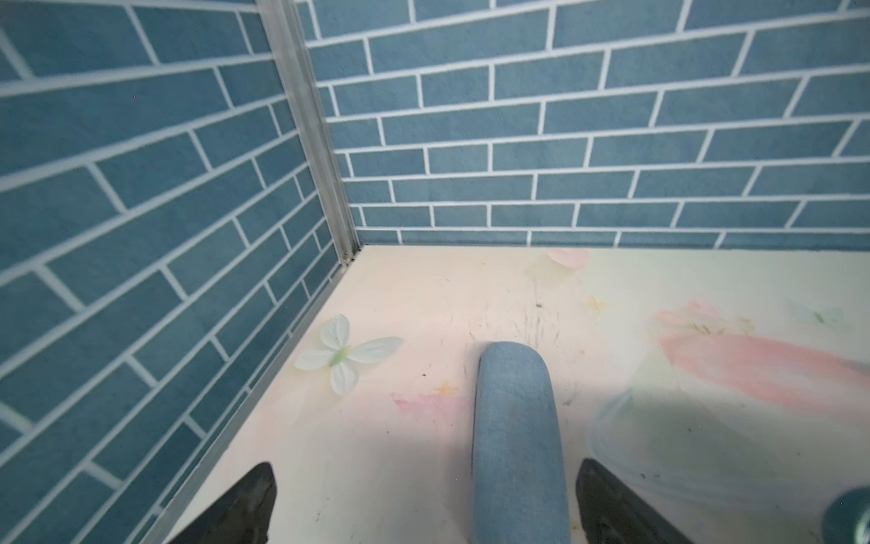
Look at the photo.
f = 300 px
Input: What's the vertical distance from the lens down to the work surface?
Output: 244 millimetres
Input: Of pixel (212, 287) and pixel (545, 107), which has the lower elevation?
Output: pixel (212, 287)
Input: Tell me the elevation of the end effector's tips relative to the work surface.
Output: 146 millimetres
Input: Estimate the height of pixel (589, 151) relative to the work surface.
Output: 111 millimetres
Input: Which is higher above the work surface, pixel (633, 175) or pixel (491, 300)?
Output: pixel (633, 175)
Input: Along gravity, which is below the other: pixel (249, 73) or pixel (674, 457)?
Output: pixel (674, 457)
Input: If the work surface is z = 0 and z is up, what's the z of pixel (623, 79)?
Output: 181 millimetres
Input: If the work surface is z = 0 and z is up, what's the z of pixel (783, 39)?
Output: 199 millimetres
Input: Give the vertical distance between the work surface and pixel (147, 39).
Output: 270 millimetres
